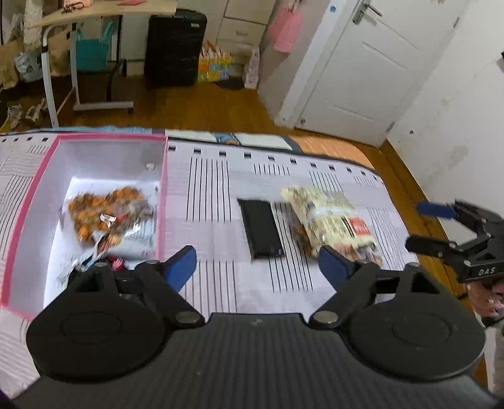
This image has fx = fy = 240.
Input: Compared with the right side of the image, does the left side show more or less of the pale snack bag at column 330, row 220? Format: JSON
Output: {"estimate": "less"}
Input: Placing a thin print of this photo face up on a lightbox and looking down, which side would the pale snack bag at column 330, row 220 appear on: left or right? Format: JSON
Output: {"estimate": "right"}
